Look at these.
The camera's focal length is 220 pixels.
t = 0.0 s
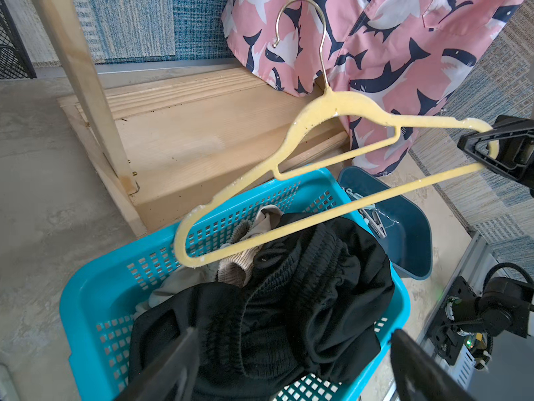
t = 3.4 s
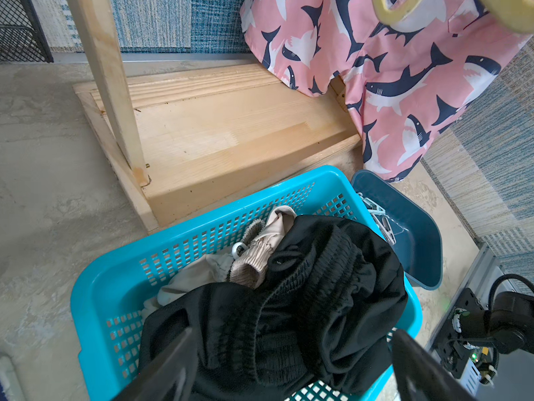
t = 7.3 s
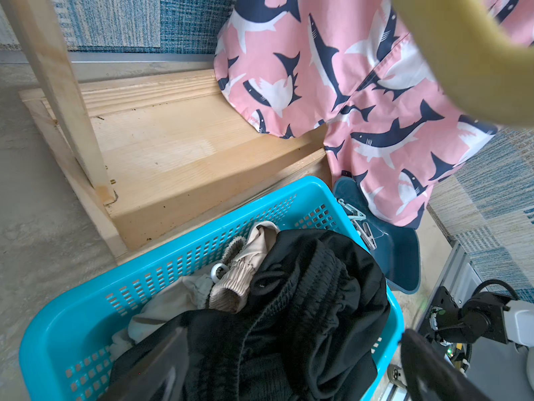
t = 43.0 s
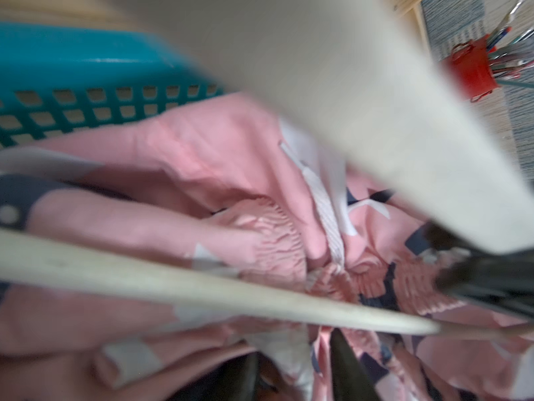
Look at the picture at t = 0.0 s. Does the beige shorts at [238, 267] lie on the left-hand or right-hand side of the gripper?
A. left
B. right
A. left
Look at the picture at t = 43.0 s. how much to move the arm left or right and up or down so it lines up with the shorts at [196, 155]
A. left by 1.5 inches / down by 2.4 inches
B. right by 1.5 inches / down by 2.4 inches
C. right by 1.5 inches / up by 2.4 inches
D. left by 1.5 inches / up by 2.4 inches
D. left by 1.5 inches / up by 2.4 inches
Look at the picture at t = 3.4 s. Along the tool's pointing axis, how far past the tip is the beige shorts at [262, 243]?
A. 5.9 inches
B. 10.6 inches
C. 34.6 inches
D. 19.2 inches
A. 5.9 inches
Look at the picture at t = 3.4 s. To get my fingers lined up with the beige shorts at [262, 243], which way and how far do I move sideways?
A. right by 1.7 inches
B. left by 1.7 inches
B. left by 1.7 inches
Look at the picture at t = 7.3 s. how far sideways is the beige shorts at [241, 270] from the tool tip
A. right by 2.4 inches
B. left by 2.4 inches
B. left by 2.4 inches
